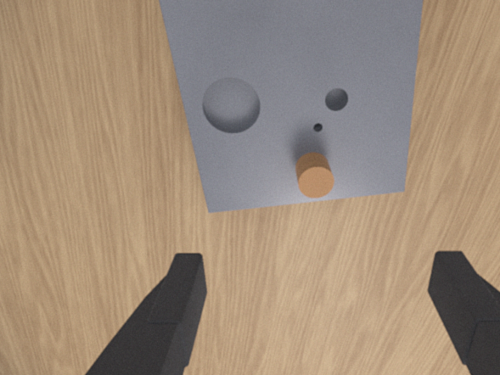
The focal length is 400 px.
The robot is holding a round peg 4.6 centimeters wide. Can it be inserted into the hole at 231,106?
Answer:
no
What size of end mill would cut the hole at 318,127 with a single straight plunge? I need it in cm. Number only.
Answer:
0.5
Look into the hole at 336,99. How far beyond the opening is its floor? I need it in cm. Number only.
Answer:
0.7
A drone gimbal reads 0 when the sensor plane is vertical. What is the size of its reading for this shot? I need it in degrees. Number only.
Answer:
59
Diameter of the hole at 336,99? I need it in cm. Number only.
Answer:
1.3
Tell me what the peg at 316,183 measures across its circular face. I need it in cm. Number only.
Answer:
2.1
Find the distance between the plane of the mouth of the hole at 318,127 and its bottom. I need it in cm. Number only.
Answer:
0.7
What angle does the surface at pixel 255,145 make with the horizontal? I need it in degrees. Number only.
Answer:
0
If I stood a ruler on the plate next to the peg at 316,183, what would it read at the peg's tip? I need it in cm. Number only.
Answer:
1.8
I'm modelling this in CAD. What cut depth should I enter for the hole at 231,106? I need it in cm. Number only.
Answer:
0.6
